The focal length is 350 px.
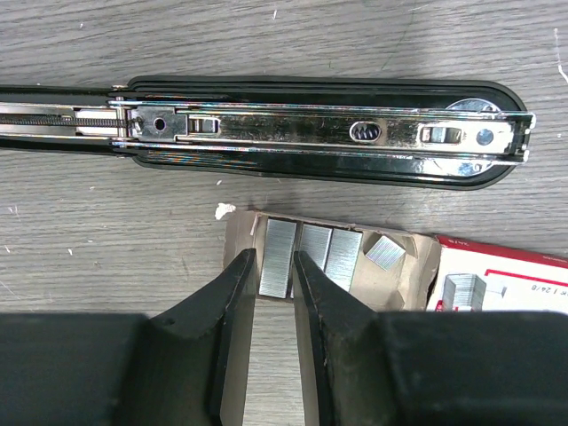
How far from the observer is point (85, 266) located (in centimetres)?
17.4

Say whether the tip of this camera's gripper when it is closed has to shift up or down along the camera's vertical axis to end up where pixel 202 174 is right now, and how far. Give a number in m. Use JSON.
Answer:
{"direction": "up", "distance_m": 0.037}

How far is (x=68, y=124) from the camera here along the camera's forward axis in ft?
0.427

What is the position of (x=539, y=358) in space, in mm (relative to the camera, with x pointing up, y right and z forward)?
(-13, 24, 32)

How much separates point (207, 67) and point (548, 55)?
5.09 inches

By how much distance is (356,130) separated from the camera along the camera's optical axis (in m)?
0.115

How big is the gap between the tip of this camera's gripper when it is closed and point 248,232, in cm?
1.7

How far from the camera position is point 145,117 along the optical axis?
123 millimetres

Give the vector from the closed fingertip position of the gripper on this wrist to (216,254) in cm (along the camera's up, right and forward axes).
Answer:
(0.0, -2.7, 1.5)

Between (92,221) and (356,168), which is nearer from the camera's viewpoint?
(356,168)

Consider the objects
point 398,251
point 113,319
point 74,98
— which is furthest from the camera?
point 398,251

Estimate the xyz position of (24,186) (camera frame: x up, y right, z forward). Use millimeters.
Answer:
(14, -122, 165)

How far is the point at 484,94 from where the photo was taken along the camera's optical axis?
12.6 cm

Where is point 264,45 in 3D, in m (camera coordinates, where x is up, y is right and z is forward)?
(0.067, -0.006, 0.137)

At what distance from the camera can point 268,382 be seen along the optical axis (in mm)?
181

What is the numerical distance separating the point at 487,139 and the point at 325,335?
8.9 cm

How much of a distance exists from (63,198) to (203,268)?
0.075 meters

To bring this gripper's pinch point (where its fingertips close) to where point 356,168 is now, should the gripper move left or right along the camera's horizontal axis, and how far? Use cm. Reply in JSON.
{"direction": "right", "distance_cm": 3.3}

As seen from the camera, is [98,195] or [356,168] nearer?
[356,168]

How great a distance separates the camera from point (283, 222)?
0.483 feet

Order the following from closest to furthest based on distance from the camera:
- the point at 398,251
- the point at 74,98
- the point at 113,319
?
the point at 113,319, the point at 74,98, the point at 398,251

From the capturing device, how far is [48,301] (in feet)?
0.598

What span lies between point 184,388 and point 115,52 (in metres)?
0.142

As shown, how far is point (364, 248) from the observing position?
0.496 ft

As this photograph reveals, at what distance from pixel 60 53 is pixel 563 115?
0.204m

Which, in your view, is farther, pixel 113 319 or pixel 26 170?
pixel 26 170
